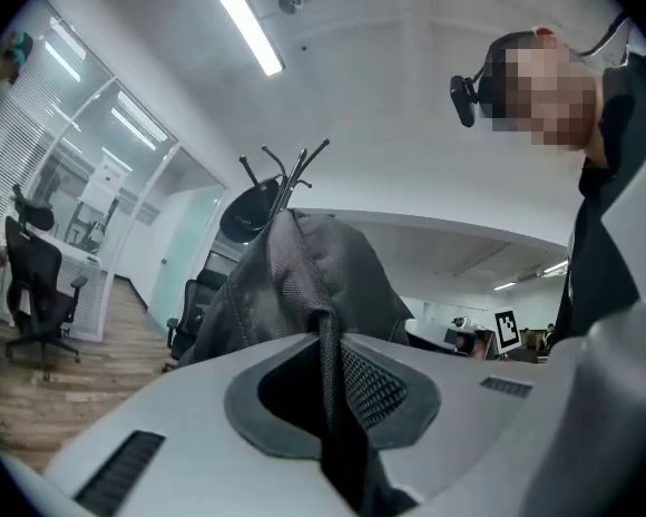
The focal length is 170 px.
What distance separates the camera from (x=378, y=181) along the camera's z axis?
5.340 ft

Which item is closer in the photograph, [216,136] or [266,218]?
[266,218]

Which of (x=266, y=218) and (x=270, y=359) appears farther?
(x=266, y=218)

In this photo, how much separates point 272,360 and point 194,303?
192.7 cm

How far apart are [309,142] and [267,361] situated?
2714mm

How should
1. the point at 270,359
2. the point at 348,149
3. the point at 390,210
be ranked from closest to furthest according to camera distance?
the point at 270,359, the point at 390,210, the point at 348,149

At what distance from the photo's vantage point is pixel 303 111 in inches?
69.32

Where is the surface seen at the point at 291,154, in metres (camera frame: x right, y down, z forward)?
(-0.506, -1.621, 2.346)

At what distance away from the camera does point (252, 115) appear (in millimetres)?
1777

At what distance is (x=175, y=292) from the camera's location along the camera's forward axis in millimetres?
1920

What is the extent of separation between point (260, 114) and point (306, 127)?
0.682 metres

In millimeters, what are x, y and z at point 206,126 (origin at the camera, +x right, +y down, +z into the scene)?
(-1418, -1565, 1468)

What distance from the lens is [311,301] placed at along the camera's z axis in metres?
0.114

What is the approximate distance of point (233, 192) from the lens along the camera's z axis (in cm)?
220.9

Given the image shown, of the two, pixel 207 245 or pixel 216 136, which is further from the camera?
pixel 207 245

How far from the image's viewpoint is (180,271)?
77.83 inches

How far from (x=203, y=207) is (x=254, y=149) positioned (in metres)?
1.165

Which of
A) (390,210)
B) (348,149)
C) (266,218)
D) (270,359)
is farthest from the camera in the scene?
(348,149)

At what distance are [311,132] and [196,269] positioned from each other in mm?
2456

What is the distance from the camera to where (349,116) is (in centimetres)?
172.7

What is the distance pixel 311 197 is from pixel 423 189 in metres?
1.188

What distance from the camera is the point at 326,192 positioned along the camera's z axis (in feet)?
5.696

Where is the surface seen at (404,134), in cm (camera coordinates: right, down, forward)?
(103.3, -157.7, 169.6)
